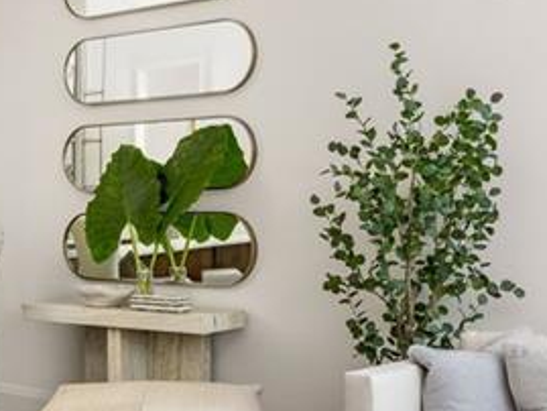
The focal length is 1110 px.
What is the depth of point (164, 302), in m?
4.57
